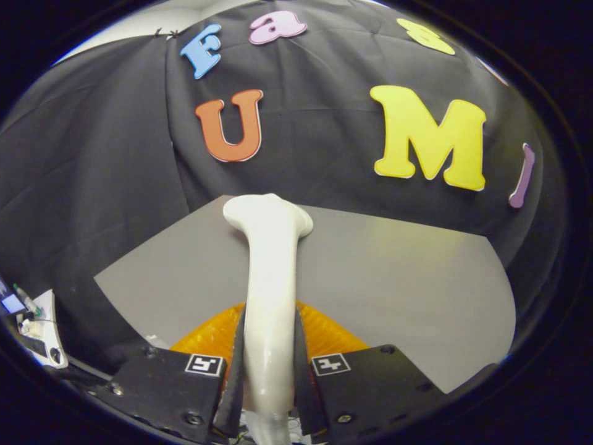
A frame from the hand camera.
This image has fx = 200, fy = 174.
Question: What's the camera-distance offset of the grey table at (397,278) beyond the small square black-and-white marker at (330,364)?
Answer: ~0.112 m

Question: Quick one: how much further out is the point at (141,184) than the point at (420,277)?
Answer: ~0.437 m

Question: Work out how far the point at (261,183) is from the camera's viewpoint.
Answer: ~0.702 m

